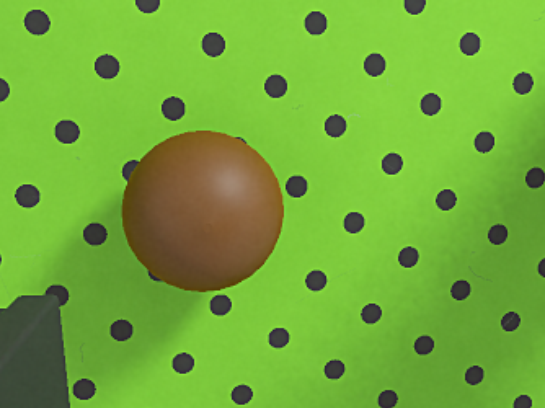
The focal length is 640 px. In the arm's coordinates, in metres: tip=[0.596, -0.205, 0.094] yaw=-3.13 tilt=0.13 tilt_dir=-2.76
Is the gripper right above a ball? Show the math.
Ball: at (203, 211)
Going straight down, the gripper lands at: (252, 227)
Gap right in the image ≈ -0.016 m
Gap up in the image ≈ 0.007 m
Image right, in the arm's axes = (cos(yaw), sin(yaw)) = (cos(-3.13), sin(-3.13)) = (-1.000, -0.012)
Image up, in the arm's axes = (-sin(yaw), cos(yaw)) = (0.012, -1.000)
Move = gap right × image right + gap up × image up = -0.016 × (-1.000, -0.012) + 0.007 × (0.012, -1.000) = (0.016, -0.007) m
New position = tip + move = (0.596, -0.205) + (0.016, -0.007) = (0.612, -0.212) m
Distance to move = √(0.016² + (-0.007)²) = 0.017 m
Lined up (within 0.02 m)? 0.017 < 0.02, so yes
